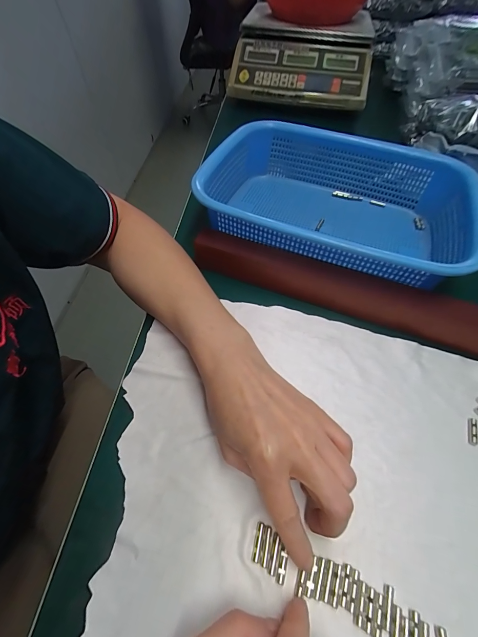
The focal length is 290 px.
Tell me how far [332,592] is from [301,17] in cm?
76.7

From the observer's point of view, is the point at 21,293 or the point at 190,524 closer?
the point at 190,524

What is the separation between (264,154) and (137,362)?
12.93 inches

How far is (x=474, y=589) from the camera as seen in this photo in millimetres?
191

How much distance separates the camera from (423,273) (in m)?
0.259

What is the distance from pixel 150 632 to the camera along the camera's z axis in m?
0.175

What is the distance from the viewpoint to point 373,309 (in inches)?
11.55

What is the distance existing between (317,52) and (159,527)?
2.367 ft

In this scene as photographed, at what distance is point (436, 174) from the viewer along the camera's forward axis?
350mm

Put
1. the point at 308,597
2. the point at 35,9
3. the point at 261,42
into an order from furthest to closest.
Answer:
the point at 35,9 → the point at 261,42 → the point at 308,597

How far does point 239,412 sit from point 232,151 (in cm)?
34.6

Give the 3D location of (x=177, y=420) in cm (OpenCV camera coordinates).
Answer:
(-5.0, 8.0, 23.8)

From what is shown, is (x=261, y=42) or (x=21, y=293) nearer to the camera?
(x=21, y=293)

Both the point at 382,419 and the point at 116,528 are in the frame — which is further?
the point at 382,419

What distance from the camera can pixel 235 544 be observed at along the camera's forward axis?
19.7 cm

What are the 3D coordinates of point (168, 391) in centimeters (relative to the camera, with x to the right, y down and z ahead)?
(-6.0, 6.0, 24.9)

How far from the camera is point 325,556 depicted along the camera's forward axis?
19.5 cm

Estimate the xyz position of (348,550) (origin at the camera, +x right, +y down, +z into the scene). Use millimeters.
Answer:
(69, 147, 197)

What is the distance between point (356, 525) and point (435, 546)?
50 mm

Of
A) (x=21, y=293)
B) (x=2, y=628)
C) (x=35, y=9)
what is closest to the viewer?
(x=21, y=293)

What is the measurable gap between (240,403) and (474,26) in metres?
0.712

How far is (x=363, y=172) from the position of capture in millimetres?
381

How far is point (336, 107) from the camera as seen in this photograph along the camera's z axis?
522 millimetres
